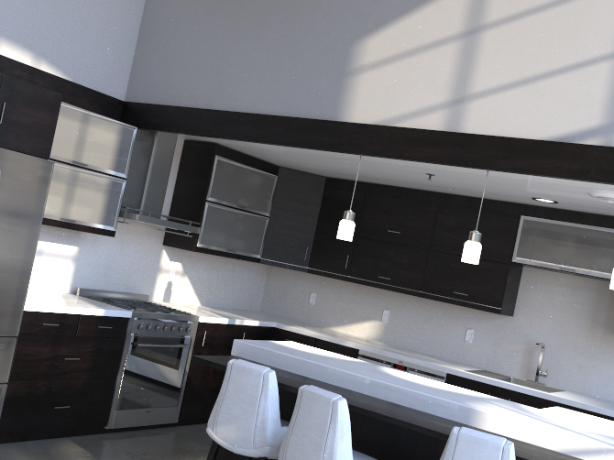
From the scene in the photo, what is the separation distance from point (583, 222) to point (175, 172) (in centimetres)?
333

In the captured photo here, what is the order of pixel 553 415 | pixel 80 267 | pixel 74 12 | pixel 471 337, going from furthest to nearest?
pixel 471 337 → pixel 80 267 → pixel 74 12 → pixel 553 415

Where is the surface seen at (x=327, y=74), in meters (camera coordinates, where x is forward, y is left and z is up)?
(5.29, -0.13, 1.01)

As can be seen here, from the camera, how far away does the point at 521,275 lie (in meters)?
6.78

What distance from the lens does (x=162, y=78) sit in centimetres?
608

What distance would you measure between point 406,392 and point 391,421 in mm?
426

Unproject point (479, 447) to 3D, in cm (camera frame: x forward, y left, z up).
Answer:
(328, -70, -89)

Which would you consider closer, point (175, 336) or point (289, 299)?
point (175, 336)

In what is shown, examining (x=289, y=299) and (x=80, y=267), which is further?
(x=289, y=299)

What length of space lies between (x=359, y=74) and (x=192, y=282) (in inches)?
114

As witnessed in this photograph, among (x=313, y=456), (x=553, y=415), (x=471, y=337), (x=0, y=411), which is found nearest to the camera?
(x=313, y=456)

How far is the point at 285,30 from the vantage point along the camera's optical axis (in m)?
5.53

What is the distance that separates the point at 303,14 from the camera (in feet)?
17.9

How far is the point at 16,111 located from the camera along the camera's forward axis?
479 cm

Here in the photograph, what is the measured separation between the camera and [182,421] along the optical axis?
6.43 meters

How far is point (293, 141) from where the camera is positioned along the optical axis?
5331mm

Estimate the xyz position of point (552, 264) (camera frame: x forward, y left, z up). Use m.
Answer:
(6.33, -1.92, -0.27)

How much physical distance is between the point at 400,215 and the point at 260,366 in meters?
3.41

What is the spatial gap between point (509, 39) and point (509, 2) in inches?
8.9

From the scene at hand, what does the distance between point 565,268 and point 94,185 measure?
3.58 metres

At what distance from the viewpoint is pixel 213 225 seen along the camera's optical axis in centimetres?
682

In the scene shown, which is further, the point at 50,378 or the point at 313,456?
the point at 50,378

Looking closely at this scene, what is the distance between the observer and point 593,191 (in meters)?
5.14
